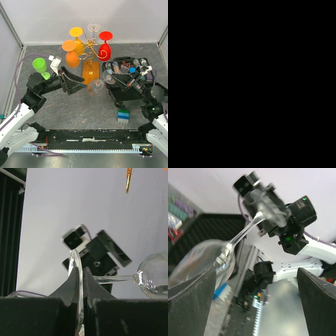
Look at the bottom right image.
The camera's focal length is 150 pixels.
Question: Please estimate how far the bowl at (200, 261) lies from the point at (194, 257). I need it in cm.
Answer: Roughly 1.0 centimetres.

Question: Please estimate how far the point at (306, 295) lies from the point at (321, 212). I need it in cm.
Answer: Roughly 70.7 centimetres.

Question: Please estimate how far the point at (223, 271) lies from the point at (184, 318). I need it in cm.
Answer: Roughly 13.1 centimetres.

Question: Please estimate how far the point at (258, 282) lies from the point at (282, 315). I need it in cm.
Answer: Roughly 24.7 centimetres.

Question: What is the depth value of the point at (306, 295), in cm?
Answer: Roughly 11.8 centimetres.

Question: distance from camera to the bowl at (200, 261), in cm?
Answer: Roughly 21.3 centimetres.

